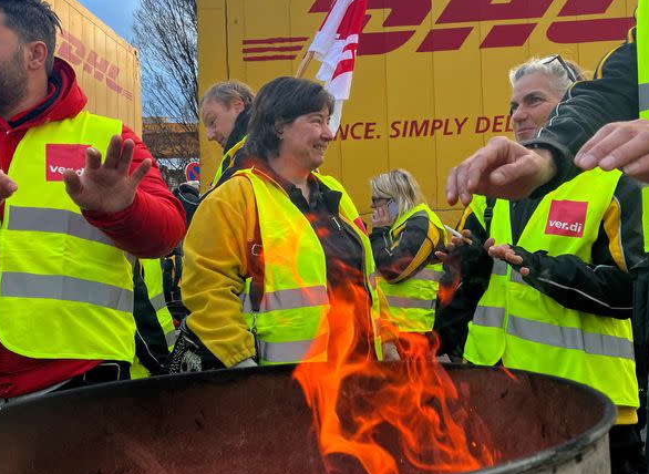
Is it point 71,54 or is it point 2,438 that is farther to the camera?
point 71,54

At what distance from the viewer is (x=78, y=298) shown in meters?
2.36

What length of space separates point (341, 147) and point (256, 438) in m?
5.16

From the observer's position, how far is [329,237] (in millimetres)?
3049

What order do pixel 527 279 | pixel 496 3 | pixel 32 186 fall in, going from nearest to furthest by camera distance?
pixel 32 186, pixel 527 279, pixel 496 3

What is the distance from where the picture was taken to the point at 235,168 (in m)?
3.31

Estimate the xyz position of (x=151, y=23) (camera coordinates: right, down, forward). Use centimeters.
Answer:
(-505, -623, 2157)

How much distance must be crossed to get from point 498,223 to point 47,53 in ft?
6.56

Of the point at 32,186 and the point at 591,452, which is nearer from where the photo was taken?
the point at 591,452

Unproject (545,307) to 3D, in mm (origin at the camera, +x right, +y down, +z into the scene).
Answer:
(938, 299, 3071)

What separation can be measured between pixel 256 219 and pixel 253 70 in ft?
14.6

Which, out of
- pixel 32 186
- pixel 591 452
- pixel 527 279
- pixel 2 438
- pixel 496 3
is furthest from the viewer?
pixel 496 3

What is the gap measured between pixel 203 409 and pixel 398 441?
21.3 inches

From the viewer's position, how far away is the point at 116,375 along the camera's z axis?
7.97 ft

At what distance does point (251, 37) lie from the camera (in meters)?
7.08

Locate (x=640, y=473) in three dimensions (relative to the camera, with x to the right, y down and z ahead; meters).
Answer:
(1.88, 1.41, 4.29)

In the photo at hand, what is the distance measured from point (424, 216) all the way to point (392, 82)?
2145mm

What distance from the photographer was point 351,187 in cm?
698

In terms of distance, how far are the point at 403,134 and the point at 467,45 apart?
1044 millimetres

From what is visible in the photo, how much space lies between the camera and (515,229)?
10.6 ft

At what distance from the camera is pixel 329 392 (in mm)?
1994

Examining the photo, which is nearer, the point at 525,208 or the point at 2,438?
the point at 2,438

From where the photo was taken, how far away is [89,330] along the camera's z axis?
92.7 inches
